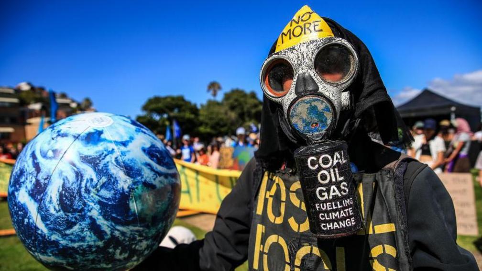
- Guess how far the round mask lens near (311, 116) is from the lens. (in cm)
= 73.7
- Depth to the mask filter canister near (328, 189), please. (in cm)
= 67.8
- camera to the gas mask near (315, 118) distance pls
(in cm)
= 73.3
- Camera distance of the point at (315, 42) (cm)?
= 78.0
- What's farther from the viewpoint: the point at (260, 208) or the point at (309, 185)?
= point at (260, 208)
